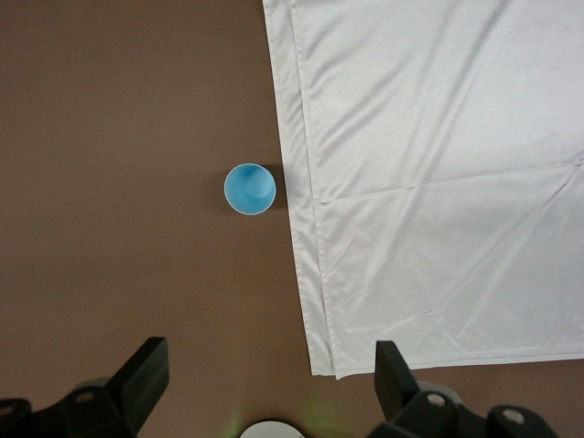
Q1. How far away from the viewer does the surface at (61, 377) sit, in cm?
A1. approximately 70.4 centimetres

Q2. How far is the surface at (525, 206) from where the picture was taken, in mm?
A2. approximately 592 millimetres

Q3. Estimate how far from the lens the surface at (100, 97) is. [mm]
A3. approximately 577 millimetres

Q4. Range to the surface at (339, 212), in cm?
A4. approximately 60.7 centimetres

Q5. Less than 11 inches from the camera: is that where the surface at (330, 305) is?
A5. no

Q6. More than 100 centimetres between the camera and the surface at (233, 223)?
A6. no

